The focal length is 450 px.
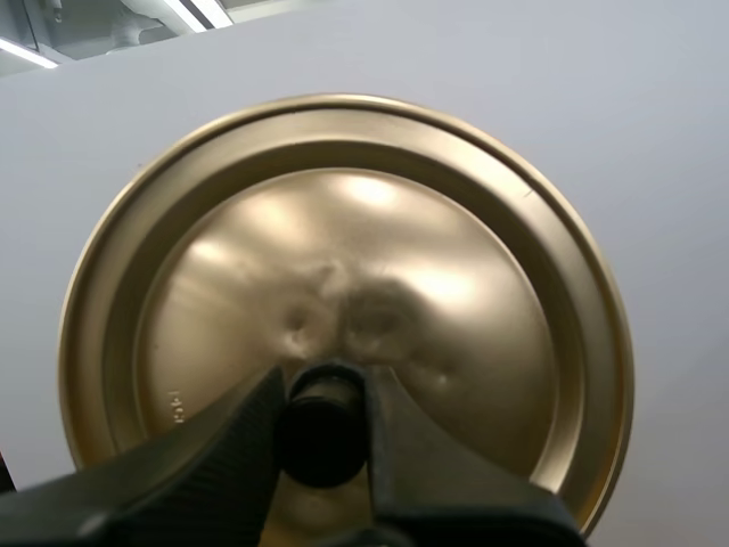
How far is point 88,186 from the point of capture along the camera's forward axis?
493 mm

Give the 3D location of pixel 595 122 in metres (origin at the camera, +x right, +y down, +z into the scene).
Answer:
(0.236, -0.159, 0.466)

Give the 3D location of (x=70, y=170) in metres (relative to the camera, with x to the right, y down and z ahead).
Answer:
(-0.339, -0.115, 0.492)

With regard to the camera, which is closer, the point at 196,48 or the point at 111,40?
the point at 196,48

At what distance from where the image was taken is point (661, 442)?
50.6cm

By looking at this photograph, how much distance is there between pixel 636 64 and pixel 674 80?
0.045 meters

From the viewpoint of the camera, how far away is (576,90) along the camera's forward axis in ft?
1.517

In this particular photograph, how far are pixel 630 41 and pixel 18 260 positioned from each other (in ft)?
2.334

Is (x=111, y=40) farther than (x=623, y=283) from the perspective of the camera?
Yes

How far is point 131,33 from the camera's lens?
3313mm

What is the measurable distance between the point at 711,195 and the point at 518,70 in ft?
0.819

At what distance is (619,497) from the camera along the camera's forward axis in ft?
1.695

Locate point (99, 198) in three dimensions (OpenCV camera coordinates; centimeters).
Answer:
(-30.9, -8.3, 49.7)

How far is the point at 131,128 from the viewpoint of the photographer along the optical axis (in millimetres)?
490

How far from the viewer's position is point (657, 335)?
0.493 metres

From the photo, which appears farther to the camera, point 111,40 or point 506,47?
point 111,40

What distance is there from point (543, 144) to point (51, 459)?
2.272ft

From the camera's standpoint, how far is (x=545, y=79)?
46.2 cm

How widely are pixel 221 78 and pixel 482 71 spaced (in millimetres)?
281

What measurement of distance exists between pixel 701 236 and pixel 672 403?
0.192 m

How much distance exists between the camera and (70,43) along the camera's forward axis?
3.327 metres
